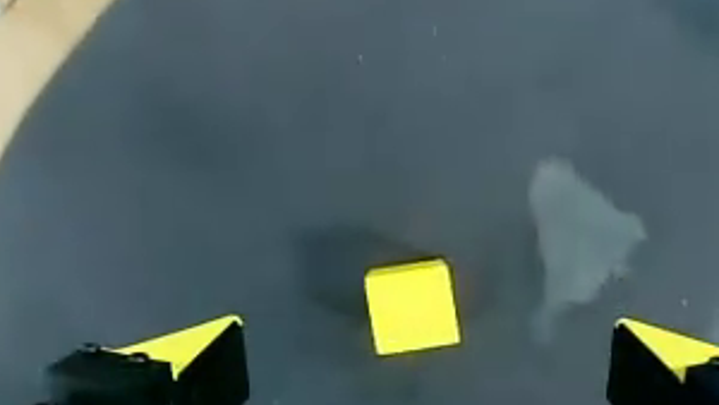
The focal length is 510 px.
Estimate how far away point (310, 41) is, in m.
0.222
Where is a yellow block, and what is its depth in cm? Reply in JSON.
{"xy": [411, 298], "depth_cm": 17.7}
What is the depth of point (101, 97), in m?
0.216
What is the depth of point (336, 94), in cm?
21.9
